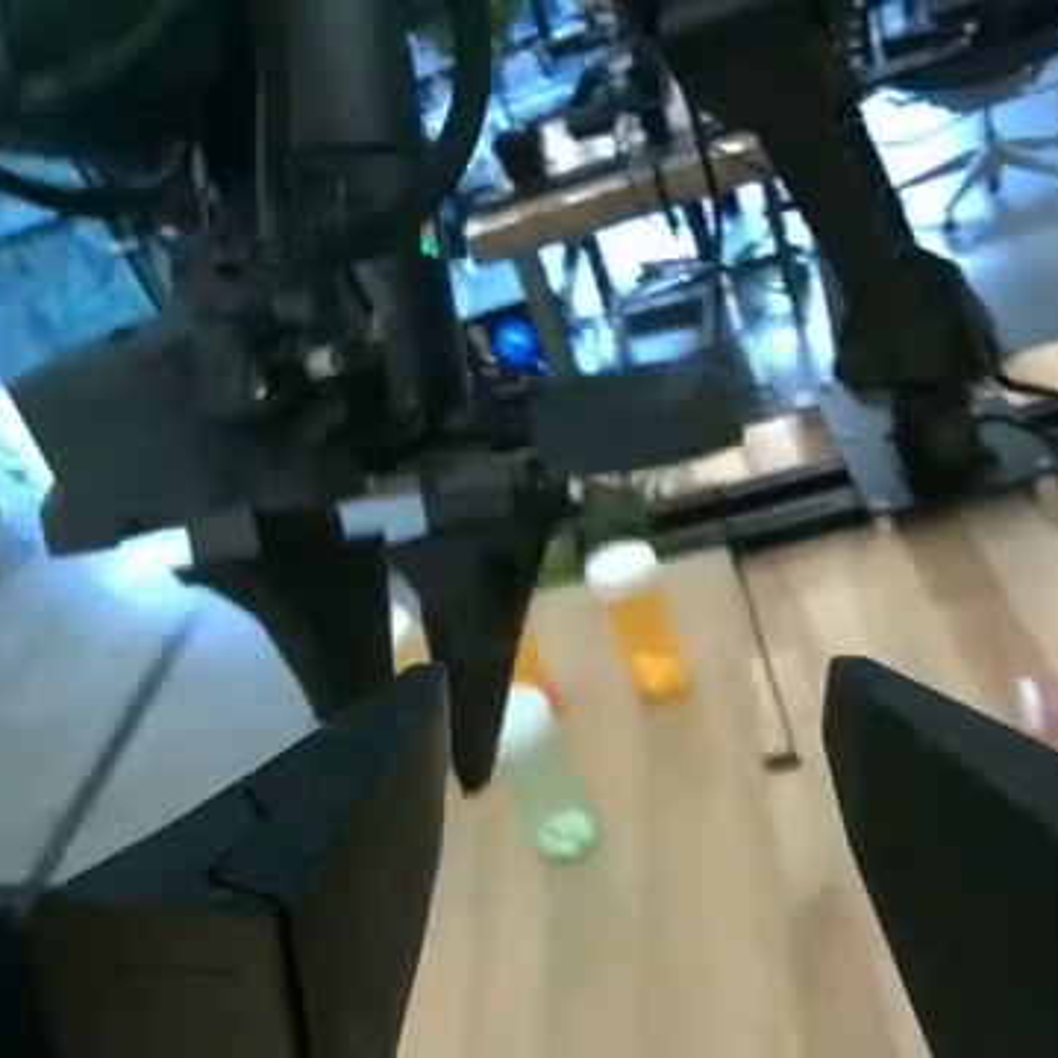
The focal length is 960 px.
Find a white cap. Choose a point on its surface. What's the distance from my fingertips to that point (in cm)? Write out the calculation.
Where the fingertips would meet: at (636, 705), depth ≈ 11.0 cm
White cap: at (527, 730), depth ≈ 29.6 cm
Forward = object depth - fingertip depth = 29.6 - 11.0 = 18.6 cm
Right of the fingertips ≈ -1.6 cm
Down from the fingertips ≈ 4.0 cm
Straight-line distance = sqrt(forward^2 + right^2 + down^2) = sqrt(18.6^2 + (-1.6)^2 + 4.0^2) = 19.1 cm
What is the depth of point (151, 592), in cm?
299.6
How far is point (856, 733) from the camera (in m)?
0.097
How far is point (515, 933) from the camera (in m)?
0.307
